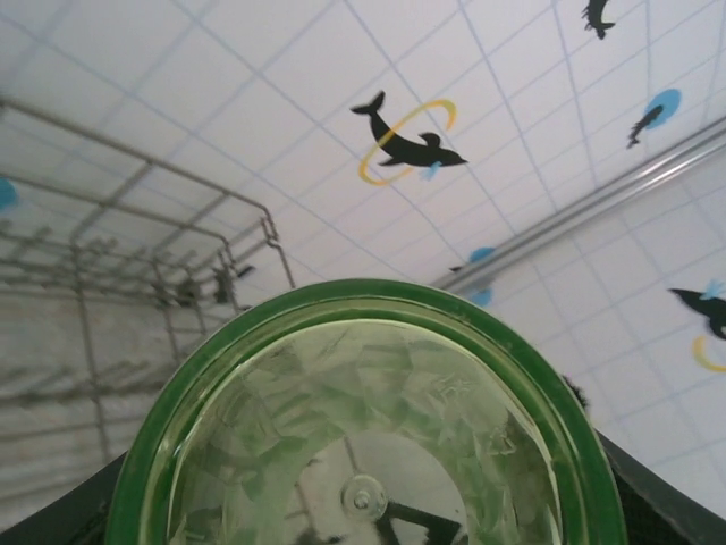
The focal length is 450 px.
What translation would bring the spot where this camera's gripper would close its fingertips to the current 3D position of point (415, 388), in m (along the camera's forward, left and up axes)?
(0.001, -0.010, 0.008)

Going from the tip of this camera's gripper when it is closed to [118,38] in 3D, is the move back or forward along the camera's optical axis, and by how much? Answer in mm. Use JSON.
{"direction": "forward", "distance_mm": 221}

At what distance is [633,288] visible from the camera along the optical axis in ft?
2.15

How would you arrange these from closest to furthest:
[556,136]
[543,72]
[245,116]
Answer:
1. [245,116]
2. [543,72]
3. [556,136]

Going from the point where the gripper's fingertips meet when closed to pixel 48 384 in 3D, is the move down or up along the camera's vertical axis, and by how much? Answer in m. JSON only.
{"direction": "down", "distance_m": 0.060}

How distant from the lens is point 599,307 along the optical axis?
2.206ft

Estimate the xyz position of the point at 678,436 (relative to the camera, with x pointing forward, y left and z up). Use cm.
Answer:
(58.0, -41.9, -21.3)

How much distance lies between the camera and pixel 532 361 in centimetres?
8.4

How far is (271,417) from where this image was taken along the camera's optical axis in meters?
0.10

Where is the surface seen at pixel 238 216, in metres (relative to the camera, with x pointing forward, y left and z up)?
(0.509, 0.141, 0.067)

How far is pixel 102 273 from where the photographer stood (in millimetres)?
470

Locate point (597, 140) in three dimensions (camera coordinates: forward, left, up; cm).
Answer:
(58.8, -31.4, 17.9)

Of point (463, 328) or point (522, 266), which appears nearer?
point (463, 328)

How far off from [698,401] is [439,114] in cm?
50.6

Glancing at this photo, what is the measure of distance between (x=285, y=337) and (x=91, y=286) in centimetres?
44.9

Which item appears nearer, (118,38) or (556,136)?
(118,38)

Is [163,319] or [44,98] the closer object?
[44,98]

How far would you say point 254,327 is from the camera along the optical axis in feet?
0.29

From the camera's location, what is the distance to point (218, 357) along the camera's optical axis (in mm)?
88

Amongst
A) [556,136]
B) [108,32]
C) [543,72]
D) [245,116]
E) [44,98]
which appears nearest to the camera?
[108,32]

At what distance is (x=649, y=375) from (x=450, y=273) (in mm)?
331

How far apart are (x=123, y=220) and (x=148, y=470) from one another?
444 millimetres

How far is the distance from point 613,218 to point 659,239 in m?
0.07

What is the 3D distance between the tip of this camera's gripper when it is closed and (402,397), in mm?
10

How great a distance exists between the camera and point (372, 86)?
41.7cm

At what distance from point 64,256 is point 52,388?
142mm

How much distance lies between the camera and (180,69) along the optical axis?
0.35 meters
